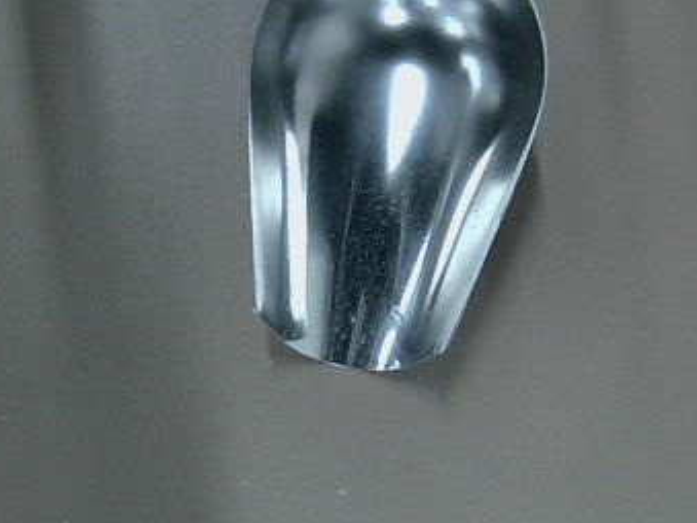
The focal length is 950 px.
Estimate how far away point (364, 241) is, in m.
0.33
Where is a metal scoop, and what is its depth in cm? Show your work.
Position in the image: (397, 79)
Endpoints: (251, 134), (531, 134)
Apparent size = 531 − 251 = 280 px
Actual size ≈ 9.5 cm
Depth = focal length × actual size / apparent size = 950 × 9.5 / 280 = 32.2 cm
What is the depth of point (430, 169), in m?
0.33
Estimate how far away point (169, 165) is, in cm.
34.9
